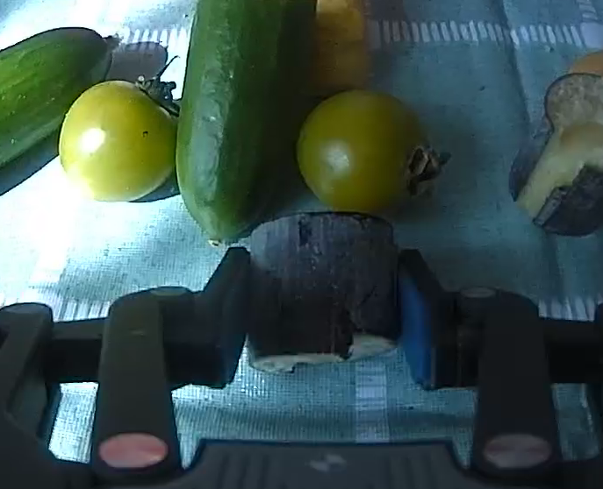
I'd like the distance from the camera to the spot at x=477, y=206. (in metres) Roughly 0.18 metres.
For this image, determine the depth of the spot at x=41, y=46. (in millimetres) Roughly 185 millimetres.
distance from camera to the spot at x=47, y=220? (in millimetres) Roughly 186 millimetres.
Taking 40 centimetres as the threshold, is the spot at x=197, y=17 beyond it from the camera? No.
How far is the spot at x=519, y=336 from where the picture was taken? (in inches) Roughly 4 inches.
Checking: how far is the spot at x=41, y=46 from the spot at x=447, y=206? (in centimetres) Roughly 13 centimetres.
